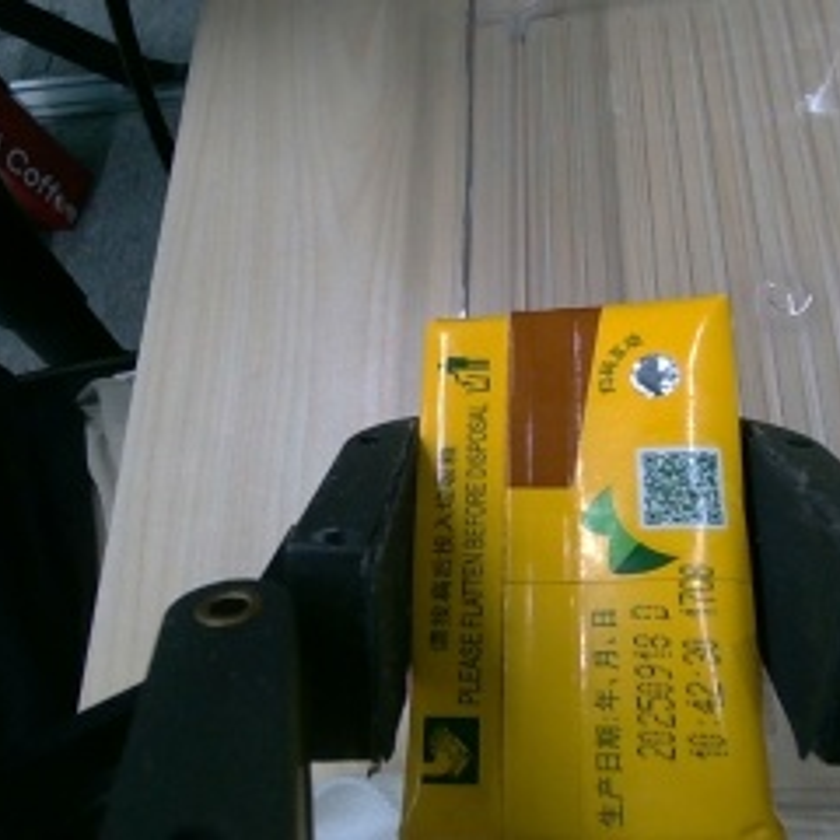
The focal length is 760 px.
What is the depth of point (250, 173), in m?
0.268
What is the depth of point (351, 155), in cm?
26.4
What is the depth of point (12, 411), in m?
0.355
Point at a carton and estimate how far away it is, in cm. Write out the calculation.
Location: (582, 579)
Edges: (414, 567), (750, 567)
Apparent span = 750 - 414 = 336 px
True span ≈ 3.2 cm
Depth = focal length × true span / apparent span = 760 × 3.2 / 336 = 7.2 cm
